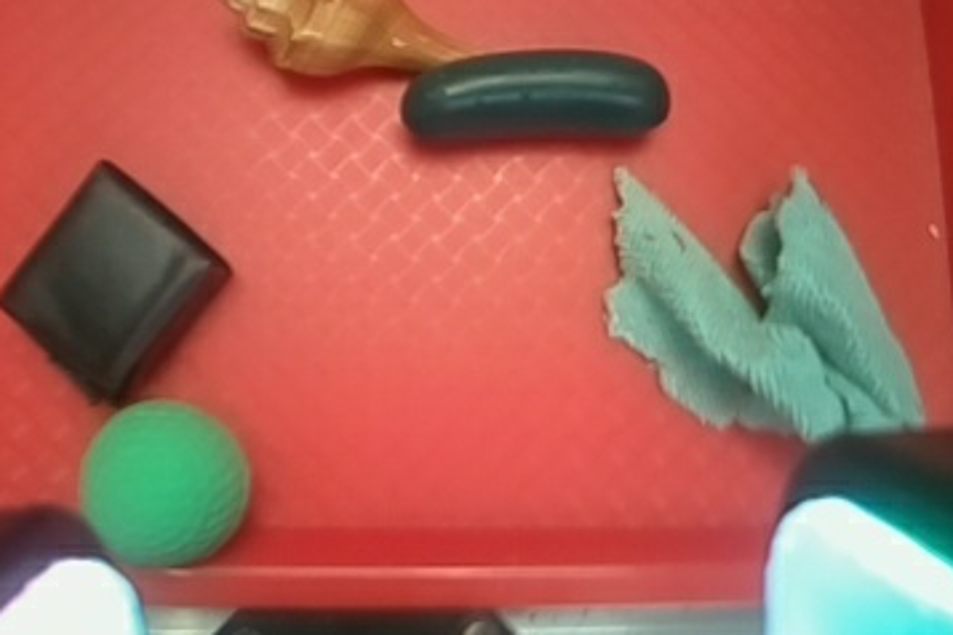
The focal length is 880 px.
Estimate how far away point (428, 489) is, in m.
0.24
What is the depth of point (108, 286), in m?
0.22
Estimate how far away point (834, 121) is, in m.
0.27
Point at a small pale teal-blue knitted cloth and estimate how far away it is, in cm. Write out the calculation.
Pixel: (807, 364)
Endpoints: (607, 305), (879, 305)
Size in pixels = 879 - 607 = 272 px
Physical size ≈ 7.5 cm
Distance from the camera = focal length · physical size / size in pixels = 880 · 7.5 / 272 = 24.3 cm
